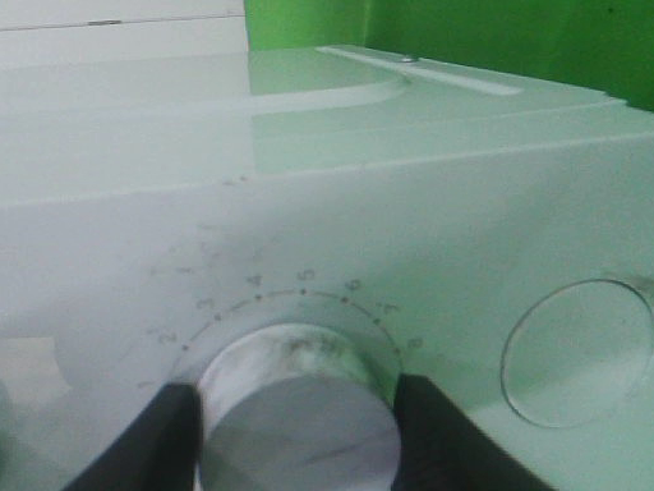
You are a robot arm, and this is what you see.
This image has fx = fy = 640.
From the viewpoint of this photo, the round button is 13cm away.
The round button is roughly 4cm across.
